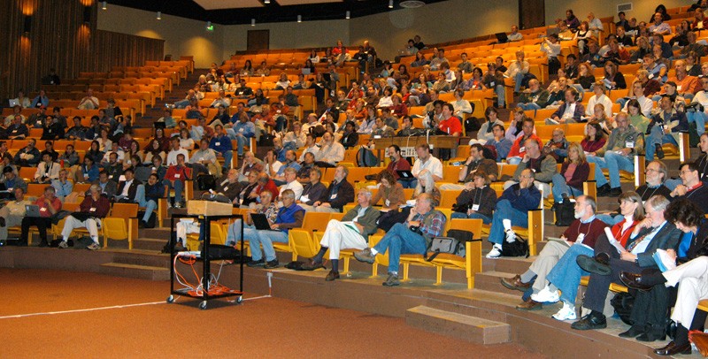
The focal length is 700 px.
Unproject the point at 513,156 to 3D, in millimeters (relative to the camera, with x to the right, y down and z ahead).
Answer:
(1910, -270, 8344)

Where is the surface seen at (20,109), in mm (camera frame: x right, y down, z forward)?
(-7295, -1540, 15281)

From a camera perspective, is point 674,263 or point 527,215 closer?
point 674,263

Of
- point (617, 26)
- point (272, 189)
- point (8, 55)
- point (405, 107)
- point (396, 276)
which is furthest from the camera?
point (8, 55)

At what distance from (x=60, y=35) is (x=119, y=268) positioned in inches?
472

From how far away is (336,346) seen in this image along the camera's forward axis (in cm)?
507

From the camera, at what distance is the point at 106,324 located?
5.80 m

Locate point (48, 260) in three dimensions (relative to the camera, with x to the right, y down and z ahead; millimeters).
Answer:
(-4261, 1129, 9727)

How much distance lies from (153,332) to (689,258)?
12.8 feet

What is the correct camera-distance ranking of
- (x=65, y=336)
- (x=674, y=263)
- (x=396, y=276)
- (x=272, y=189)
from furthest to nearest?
1. (x=272, y=189)
2. (x=396, y=276)
3. (x=65, y=336)
4. (x=674, y=263)

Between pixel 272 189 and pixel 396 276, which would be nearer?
pixel 396 276

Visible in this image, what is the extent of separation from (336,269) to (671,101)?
4.35 meters

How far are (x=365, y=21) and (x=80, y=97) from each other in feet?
29.8

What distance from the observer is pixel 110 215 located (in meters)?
10.3

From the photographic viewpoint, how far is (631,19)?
13469 millimetres

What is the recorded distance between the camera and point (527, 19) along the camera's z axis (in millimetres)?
18266

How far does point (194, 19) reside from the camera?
22484 millimetres

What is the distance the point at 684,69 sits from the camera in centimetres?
939

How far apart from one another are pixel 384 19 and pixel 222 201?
13.5 metres

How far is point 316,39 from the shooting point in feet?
73.7

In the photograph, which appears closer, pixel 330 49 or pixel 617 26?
pixel 617 26

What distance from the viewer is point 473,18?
1942 centimetres

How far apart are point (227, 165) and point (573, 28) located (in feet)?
25.5
